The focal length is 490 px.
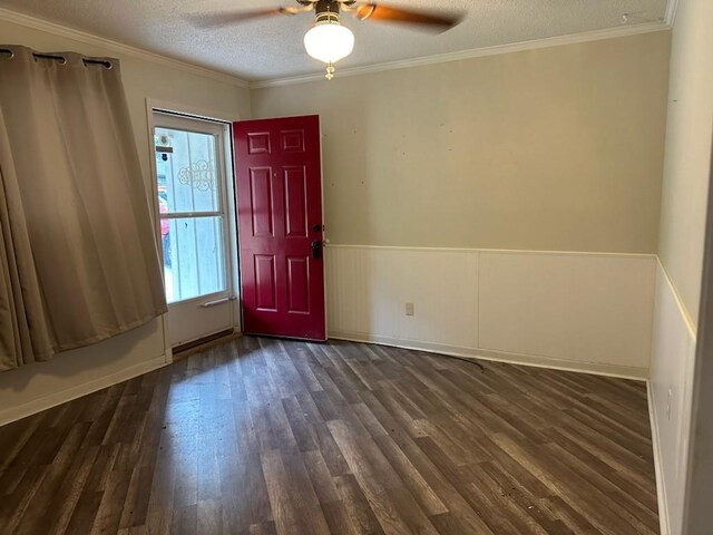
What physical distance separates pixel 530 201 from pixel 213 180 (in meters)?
2.85

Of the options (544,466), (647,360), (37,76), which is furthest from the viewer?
(647,360)

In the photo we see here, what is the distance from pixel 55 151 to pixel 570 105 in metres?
3.46

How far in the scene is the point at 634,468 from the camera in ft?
7.66

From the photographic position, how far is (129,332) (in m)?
3.69

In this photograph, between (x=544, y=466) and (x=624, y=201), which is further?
(x=624, y=201)

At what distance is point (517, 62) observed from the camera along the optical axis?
3643 millimetres

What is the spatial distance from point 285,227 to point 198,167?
973 millimetres

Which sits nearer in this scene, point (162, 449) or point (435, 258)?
point (162, 449)

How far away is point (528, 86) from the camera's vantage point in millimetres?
3623

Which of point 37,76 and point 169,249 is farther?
point 169,249

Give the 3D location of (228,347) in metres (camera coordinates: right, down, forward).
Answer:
(-1.16, 0.72, 4.44)

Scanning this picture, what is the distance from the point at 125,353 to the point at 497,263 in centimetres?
293

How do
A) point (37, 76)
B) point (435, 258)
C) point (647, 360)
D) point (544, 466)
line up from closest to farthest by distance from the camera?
point (544, 466)
point (37, 76)
point (647, 360)
point (435, 258)

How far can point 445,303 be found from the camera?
4.09 meters

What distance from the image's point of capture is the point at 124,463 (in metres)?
2.48

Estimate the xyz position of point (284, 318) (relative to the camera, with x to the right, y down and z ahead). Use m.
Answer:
(-0.67, 0.47, 4.58)

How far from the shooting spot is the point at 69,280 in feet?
9.98

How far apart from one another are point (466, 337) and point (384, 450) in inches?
67.3

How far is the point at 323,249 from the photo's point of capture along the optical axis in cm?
443

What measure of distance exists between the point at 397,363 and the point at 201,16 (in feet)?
9.12

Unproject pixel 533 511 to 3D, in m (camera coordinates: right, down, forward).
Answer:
(0.74, 1.02, 2.05)

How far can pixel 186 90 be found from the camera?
4109 mm
